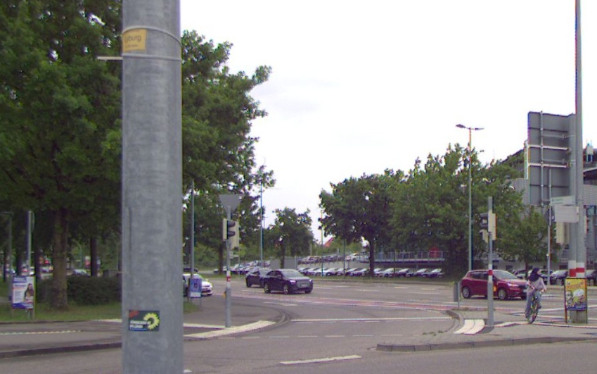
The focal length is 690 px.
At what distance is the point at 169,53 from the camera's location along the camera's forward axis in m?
2.18

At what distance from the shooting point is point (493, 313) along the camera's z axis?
21291mm

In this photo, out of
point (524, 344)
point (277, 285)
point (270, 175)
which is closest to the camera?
point (524, 344)

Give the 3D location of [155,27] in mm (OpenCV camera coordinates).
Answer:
(-420, -451, 2150)

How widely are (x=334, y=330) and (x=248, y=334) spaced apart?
6.88 feet

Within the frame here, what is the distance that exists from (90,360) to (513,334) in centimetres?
788

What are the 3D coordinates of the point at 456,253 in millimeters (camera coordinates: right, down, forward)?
(15257, 6083, 65235)

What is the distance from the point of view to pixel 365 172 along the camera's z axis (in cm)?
7313

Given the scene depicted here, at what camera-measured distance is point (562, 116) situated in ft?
72.2

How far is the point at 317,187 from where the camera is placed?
7297 centimetres

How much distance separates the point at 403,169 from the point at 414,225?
16.4 ft

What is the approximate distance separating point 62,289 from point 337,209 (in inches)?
1896

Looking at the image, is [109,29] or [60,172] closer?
[109,29]

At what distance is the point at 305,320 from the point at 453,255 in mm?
46909

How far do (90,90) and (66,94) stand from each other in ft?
5.88

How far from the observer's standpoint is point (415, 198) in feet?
211

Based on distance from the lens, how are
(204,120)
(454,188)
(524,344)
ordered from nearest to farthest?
(524,344) < (204,120) < (454,188)

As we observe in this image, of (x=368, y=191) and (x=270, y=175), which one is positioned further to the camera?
(x=368, y=191)

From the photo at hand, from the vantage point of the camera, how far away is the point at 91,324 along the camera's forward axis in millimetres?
17871

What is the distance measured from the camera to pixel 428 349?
11.6 m

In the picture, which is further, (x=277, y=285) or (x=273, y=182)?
(x=277, y=285)

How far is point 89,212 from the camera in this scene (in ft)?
84.9

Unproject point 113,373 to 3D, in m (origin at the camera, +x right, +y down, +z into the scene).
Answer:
(-2.53, 2.47, 9.51)
